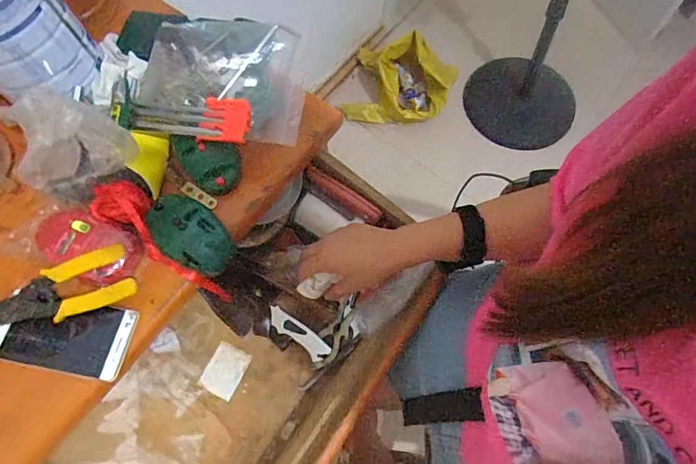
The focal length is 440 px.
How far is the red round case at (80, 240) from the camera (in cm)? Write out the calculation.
Endpoints: (39, 224), (136, 268)
Actual size ~ 11.5 cm
Size in pixels = sqrt((136 - 39)**2 + (268 - 224)**2) = 107 px
Depth = focal length * actual size / size in pixels = 440 * 11.5 / 107 = 47.3 cm
